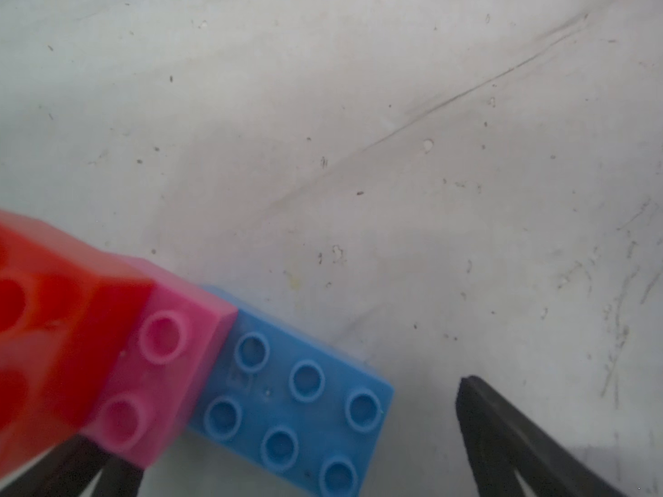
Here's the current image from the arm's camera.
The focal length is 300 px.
Q1. A person facing toward the camera: which side of the blue brick seen at (x=290, y=400) is the pink brick seen at (x=154, y=385) on for them, right or left?
[a] left
[b] right
A1. [b]

Q2. If this photo were printed on thin paper and viewed from the front, which side would the pink brick seen at (x=154, y=385) be on, right or left?
[a] left
[b] right
A2. [a]

